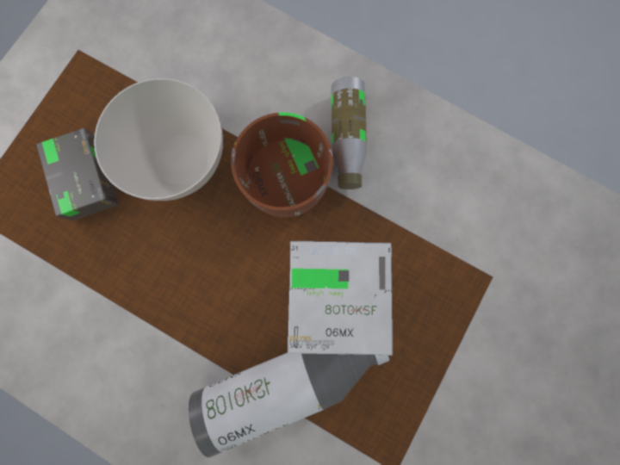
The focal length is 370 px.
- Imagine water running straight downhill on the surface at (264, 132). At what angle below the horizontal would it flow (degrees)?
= 87
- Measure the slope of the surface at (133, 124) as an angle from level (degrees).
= 63
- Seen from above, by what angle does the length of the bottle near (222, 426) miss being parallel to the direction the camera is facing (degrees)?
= 70
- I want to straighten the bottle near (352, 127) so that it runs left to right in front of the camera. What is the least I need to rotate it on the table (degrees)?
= 90
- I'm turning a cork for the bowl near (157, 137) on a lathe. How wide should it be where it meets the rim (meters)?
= 0.14
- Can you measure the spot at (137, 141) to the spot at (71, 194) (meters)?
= 0.10
